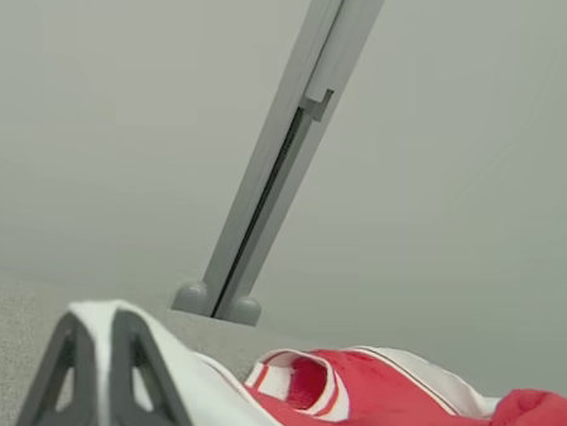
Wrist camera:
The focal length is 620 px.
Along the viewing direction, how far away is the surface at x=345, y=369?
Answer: 38.9 cm
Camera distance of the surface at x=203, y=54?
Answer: 68.1 cm
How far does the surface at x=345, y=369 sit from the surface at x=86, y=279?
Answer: 44.8 cm
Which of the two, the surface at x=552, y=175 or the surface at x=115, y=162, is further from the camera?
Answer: the surface at x=552, y=175
